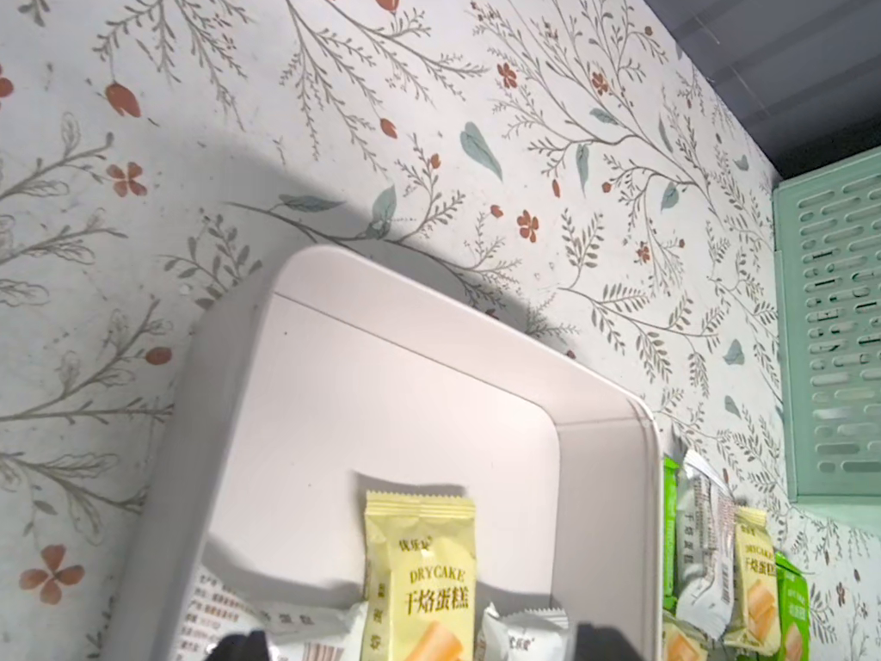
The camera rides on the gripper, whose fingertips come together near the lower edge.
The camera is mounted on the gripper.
Project the fingertip-to-white storage box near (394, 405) vector onto the approach axis: how long is it? Use metres. Reply in plain English.
Still 0.135 metres.
From fingertips to the pale yellow packet, what's the distance? Use metres. Reply in plain English.
About 0.122 metres straight-line.
